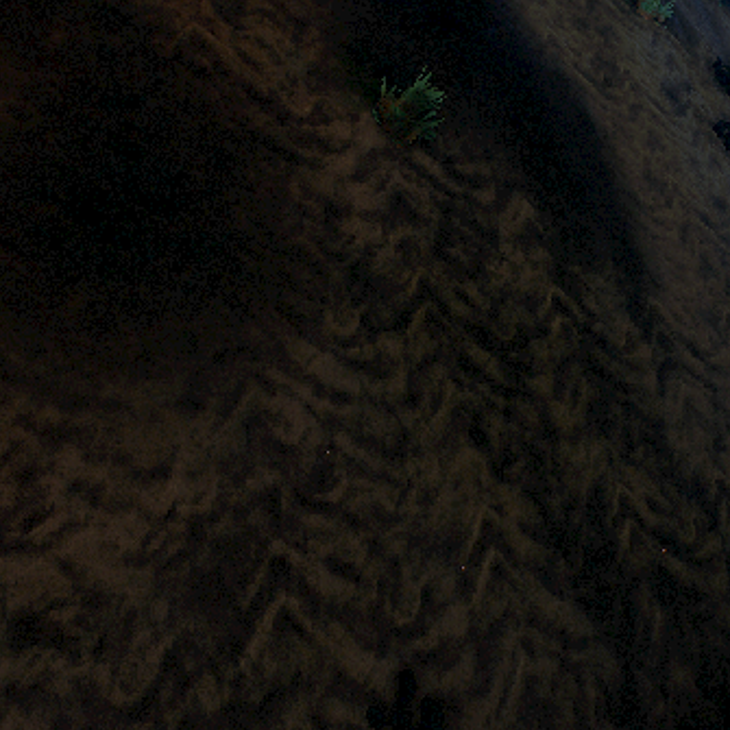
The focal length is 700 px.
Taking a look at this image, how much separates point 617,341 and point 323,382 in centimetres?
301

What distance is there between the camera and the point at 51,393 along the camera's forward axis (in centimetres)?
262

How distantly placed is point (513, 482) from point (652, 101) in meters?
5.67

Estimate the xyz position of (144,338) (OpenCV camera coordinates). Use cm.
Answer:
(-97, -12, 294)

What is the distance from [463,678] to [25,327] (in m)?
2.61

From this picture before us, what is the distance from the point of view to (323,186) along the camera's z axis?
13.2 ft

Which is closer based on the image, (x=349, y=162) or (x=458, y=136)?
(x=349, y=162)

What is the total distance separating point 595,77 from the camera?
7247mm

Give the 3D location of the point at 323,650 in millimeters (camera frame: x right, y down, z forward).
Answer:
(-208, 1186, 3166)

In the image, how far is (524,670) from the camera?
3.97m

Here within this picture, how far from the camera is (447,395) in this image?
4.19 m

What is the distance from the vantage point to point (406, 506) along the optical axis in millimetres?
3736

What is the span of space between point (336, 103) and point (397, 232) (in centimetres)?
92

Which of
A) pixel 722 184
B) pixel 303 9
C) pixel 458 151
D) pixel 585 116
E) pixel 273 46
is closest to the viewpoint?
pixel 273 46

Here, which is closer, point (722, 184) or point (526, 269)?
point (526, 269)

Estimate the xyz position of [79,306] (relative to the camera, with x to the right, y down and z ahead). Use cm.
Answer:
(-120, -25, 276)

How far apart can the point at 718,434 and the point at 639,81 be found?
3985mm

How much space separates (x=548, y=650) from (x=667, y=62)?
7510mm

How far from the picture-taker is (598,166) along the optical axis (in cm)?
661

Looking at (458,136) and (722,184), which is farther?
(722,184)

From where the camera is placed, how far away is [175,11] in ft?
11.8

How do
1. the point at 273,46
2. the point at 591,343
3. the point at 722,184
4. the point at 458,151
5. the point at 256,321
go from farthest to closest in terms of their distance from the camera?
the point at 722,184
the point at 591,343
the point at 458,151
the point at 273,46
the point at 256,321

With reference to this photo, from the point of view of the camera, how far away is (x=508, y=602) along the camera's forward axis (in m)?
4.06
